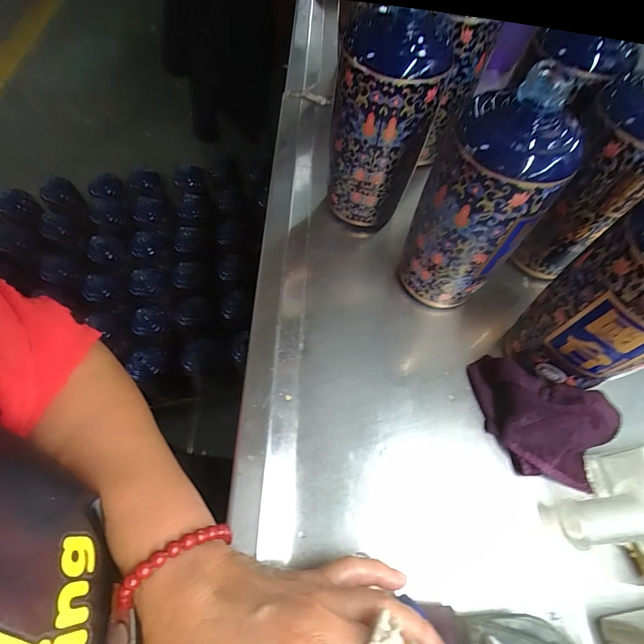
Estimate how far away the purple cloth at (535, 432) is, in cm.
30.2
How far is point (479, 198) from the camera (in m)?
0.26
